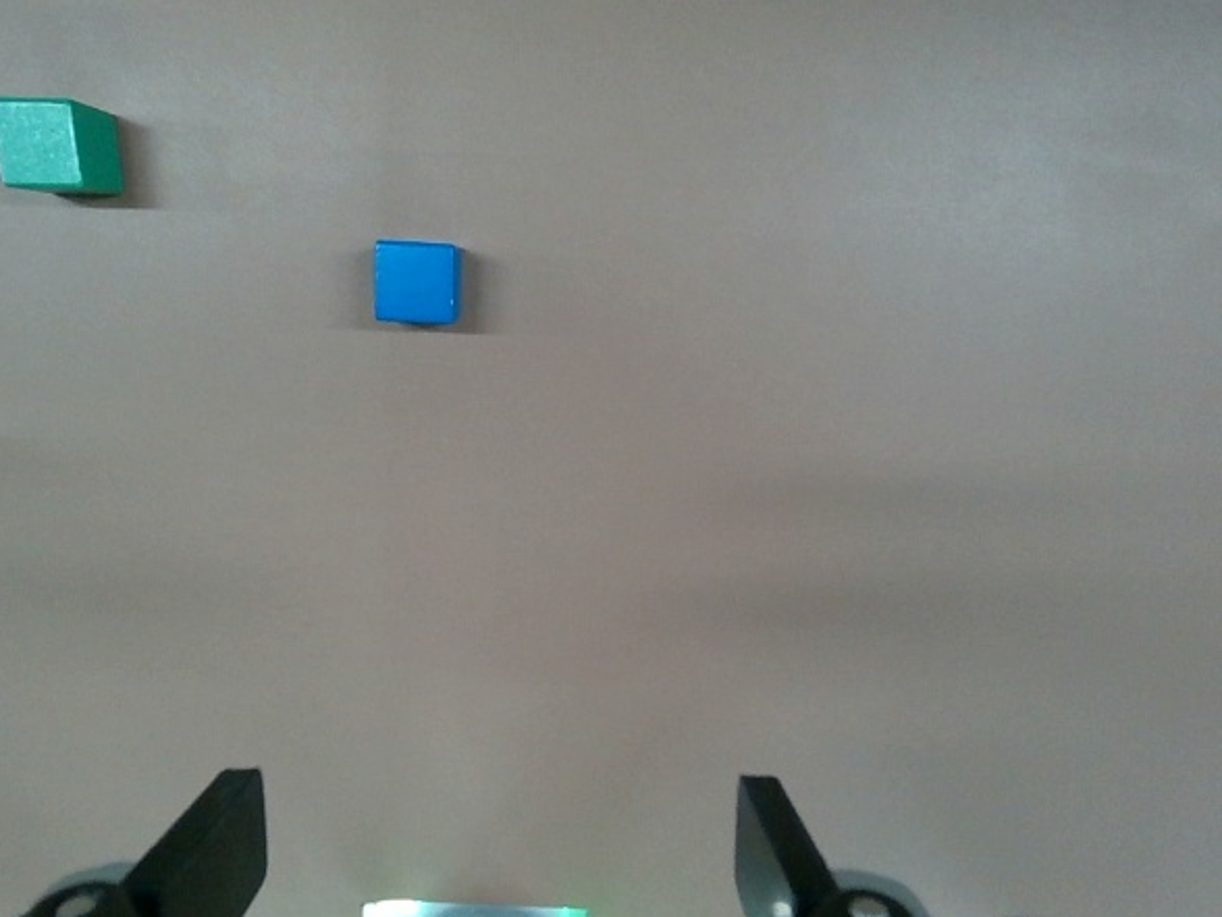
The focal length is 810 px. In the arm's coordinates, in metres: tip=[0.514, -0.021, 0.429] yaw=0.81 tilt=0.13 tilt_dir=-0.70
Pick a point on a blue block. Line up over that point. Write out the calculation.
Blue block: at (416, 273)
Spot straight below the gripper: (535, 434)
Gap right in the picture ≈ -0.071 m
Gap up in the picture ≈ 0.112 m
Picture right, in the arm's axes = (cos(yaw), sin(yaw)) = (cos(0.81), sin(0.81)) = (0.689, 0.724)
Picture up, in the arm's axes = (-sin(yaw), cos(yaw)) = (-0.724, 0.689)
Move = gap right * picture right + gap up * picture up = -0.071 * (0.689, 0.724) + 0.112 * (-0.724, 0.689) = (-0.130, 0.026) m
Goal = tip + move = (0.514, -0.021) + (-0.130, 0.026) = (0.384, 0.005) m
Distance to move = sqrt((-0.130)^2 + 0.026^2) = 0.133 m
Already lined up (within 0.02 m)? 0.133 >= 0.02, so no
